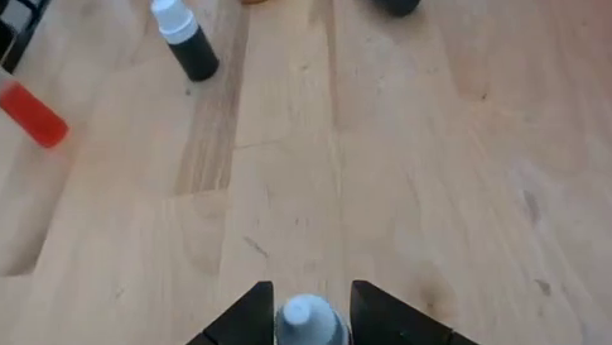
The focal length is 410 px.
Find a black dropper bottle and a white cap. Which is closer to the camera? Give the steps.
Black dropper bottle: at (181, 29), depth ~ 19.5 cm
White cap: at (312, 332), depth ~ 9.5 cm
Comparison: 9.5 < 19.5
Closer: white cap
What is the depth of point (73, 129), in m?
0.231
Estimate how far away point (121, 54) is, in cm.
25.8
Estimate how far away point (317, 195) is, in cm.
15.8
